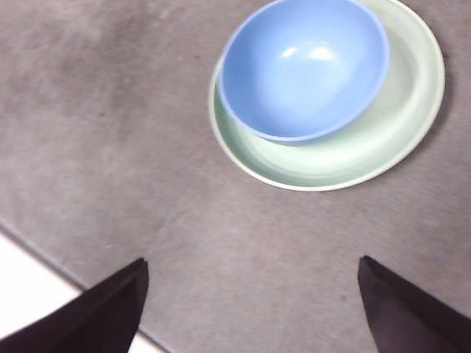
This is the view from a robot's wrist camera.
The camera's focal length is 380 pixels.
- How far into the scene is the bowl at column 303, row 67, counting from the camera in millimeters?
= 377
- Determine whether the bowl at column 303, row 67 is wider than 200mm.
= no
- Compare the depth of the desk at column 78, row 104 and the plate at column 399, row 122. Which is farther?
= desk
